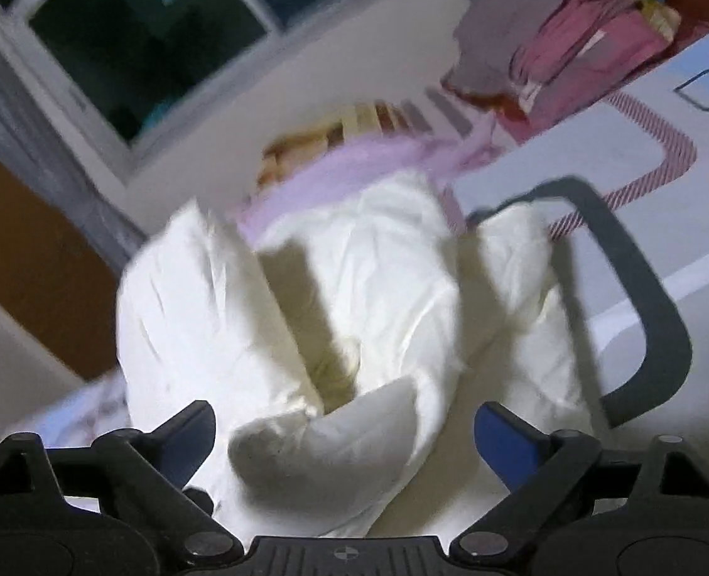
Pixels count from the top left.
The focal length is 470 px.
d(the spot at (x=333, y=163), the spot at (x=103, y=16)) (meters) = 1.42
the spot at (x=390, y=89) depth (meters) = 1.65
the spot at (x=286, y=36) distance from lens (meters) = 1.55
